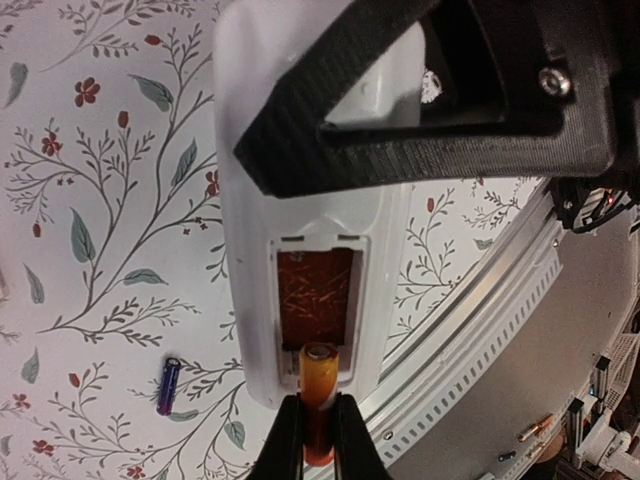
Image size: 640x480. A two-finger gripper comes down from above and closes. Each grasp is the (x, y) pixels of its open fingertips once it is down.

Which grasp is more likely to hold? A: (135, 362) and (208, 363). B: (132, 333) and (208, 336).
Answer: A

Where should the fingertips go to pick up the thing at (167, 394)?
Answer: [[145, 380], [191, 389]]

